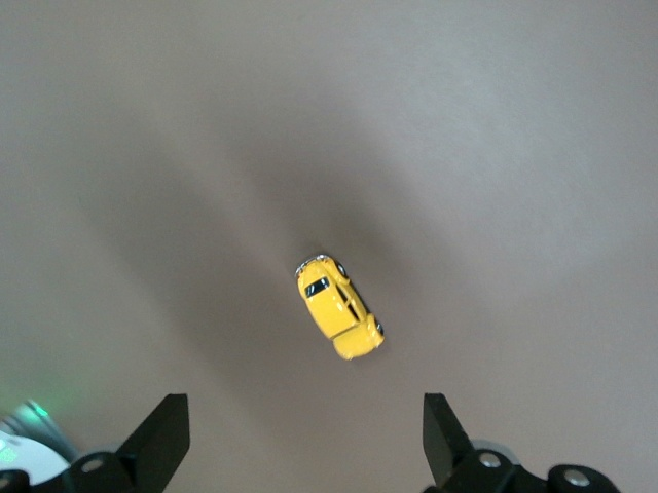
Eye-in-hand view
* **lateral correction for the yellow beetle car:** right
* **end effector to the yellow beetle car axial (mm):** 199
